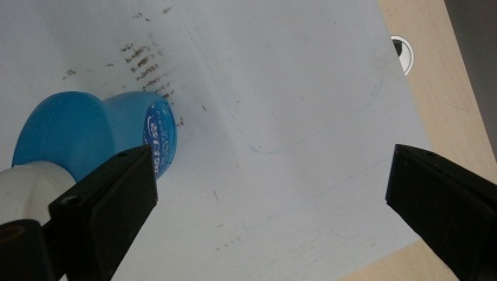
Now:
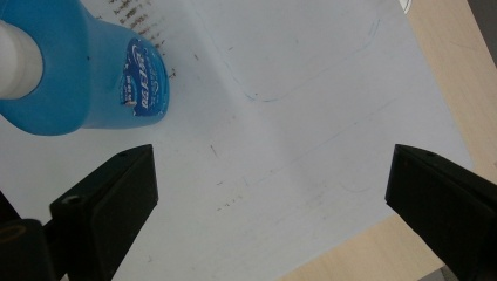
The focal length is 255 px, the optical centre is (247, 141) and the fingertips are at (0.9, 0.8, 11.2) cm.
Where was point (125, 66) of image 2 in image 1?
[142, 139]
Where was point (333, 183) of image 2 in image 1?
[326, 230]
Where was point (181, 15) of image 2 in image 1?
[191, 67]
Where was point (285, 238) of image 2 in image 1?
[278, 276]
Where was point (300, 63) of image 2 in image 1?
[304, 119]
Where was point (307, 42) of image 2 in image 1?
[312, 100]
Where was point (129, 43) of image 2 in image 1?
[145, 117]
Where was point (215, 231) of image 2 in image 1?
[212, 268]
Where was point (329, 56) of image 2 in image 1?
[332, 114]
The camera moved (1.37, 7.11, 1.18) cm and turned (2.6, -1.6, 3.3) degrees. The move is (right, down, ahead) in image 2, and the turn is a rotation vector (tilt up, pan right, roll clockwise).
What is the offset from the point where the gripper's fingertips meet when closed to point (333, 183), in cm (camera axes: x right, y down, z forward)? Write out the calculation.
In image 1: (326, 230)
Lens distortion: small
With the camera's turn undone = (326, 230) rotated by (-2.6, 1.6, -3.3) degrees = (341, 239)
Parallax in y = 239 - 183 = 56 px
Pixels from centre = 239 - 141 = 98 px
Depth = (focal length · move down - pixels from centre · move ahead) / parallax = (255 · 7.11 - 98 · 1.18) / 56 = (1813.05 - 115.64) / 56 = 1697.41 / 56 = 30.3 cm
Right of the camera = (x - centre x) · depth / focal length = (333 - 247) · 30.3 / 255 = 10.2 cm
Down from the camera = (y - centre y) · depth / focal length = (183 - 141) · 30.3 / 255 = 5.0 cm
From the fingertips = (right, down, depth) - fingertips = (10.2, 5.0, 30.3) - (0.9, 0.8, 11.2) = (9.3, 4.2, 19.1) cm
Between the fingers? no
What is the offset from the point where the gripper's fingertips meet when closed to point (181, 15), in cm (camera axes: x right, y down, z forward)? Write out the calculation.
In image 1: (191, 67)
Lens distortion: small
With the camera's turn undone = (191, 67) rotated by (-2.6, 1.6, -3.3) degrees = (195, 83)
Parallax in y = 83 - 15 = 68 px
Pixels from centre = 83 - 141 = -58 px
Depth = (focal length · move down - pixels from centre · move ahead) / parallax = (255 · 7.11 - (-58) · 1.18) / 68 = (1813.05 - (-68.44)) / 68 = 1881.49 / 68 = 27.7 cm
Right of the camera = (x - centre x) · depth / focal length = (181 - 247) · 27.7 / 255 = -7.2 cm
Down from the camera = (y - centre y) · depth / focal length = (15 - 141) · 27.7 / 255 = -13.7 cm
From the fingertips = (right, down, depth) - fingertips = (-7.2, -13.7, 27.7) - (0.9, 0.8, 11.2) = (-8.1, -14.5, 16.5) cm
Between the fingers? no
